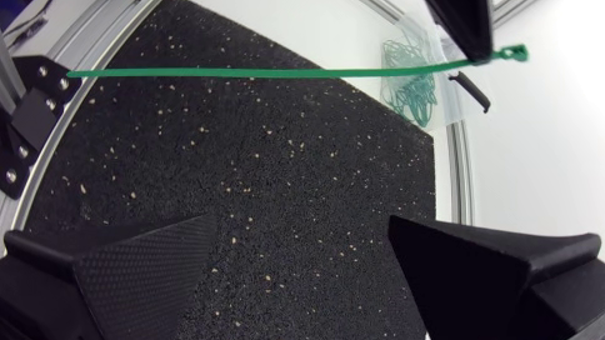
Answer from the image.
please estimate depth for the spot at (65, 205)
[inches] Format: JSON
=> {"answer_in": 8.8}
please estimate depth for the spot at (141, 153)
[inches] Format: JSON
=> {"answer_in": 11.2}
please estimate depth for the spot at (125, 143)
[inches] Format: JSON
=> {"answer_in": 11.0}
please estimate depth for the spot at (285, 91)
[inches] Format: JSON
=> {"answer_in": 16.3}
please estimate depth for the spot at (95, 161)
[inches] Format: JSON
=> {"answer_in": 10.0}
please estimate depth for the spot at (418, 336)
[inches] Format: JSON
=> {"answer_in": 15.3}
